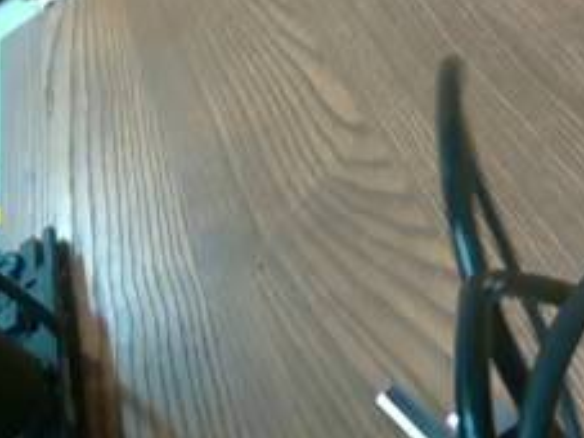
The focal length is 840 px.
[request] camera distance: the spot at pixel (294, 94) less than the spot at pixel (165, 37)?
[reply] yep
[request] camera distance: the spot at pixel (443, 52) less than the spot at pixel (276, 63)?
[reply] yep
[request] camera distance: the spot at pixel (14, 42) less than the spot at pixel (137, 189)?
[reply] nope
[request] What is the depth value of the spot at pixel (469, 50) in centimeters?
[reply] 48.8 cm
